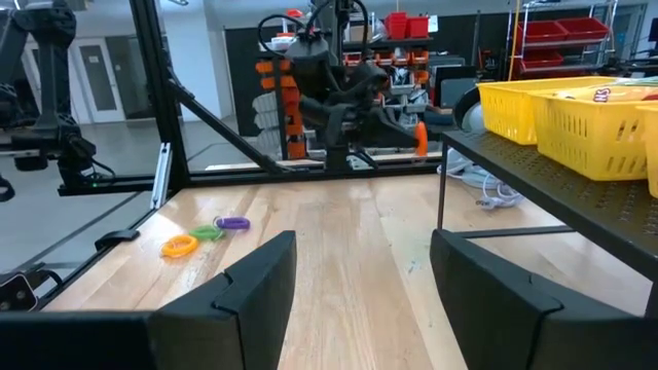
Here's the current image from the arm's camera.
Query: In the gripper's own coordinates, how far up or down is the yellow basket located at (590, 133) from its approach axis? (in cm) No need to be exact.
Result: up: 1
Query: Looking down from my wrist, is the yellow basket located at (590, 133) off to my left? Reply YES or NO.
Result: NO
Query: Tell me the distance from the viewpoint to the yellow basket located at (590, 133). (in cm) No need to be exact.
Result: 23
